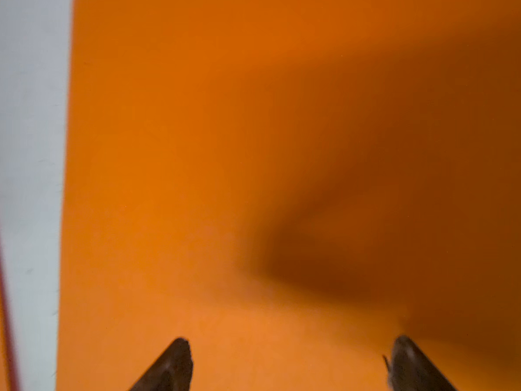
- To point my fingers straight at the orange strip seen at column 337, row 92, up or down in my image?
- As shown by the wrist cam, the gripper reaches the orange strip seen at column 337, row 92 in aim by moving up.
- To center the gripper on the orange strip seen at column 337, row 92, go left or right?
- The orange strip seen at column 337, row 92 lies to the gripper's right.
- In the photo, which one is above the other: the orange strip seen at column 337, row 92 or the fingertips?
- The orange strip seen at column 337, row 92 appears above the fingertips in the photo.
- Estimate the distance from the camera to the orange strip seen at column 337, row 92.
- From where the picture was taken, the orange strip seen at column 337, row 92 is about 4.3 in away.
